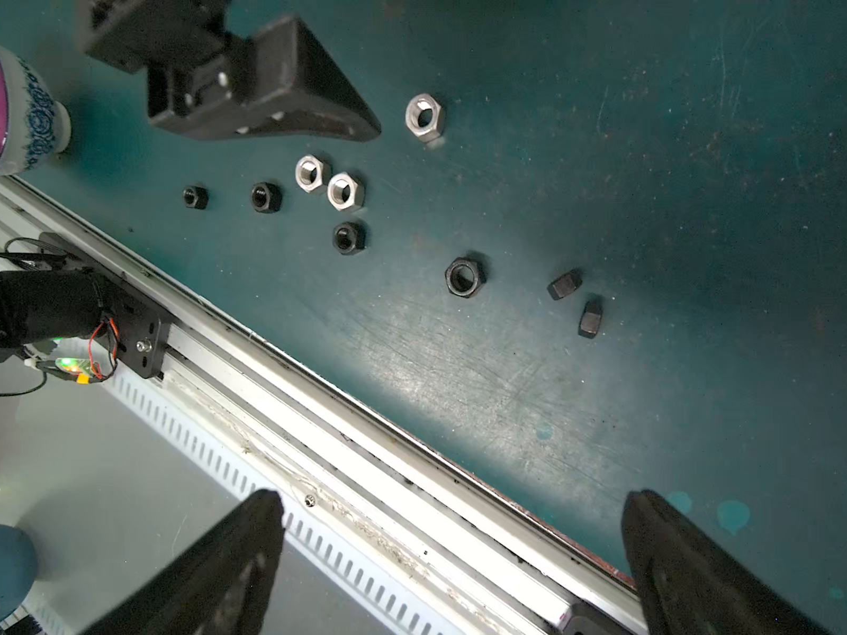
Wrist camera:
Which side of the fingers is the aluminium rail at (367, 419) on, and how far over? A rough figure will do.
6 centimetres left
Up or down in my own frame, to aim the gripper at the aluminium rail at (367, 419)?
Down
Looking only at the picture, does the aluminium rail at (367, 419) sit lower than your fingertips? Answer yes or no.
No
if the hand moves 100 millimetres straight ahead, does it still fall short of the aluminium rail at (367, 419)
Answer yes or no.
Yes
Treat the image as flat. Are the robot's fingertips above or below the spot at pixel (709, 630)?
Above
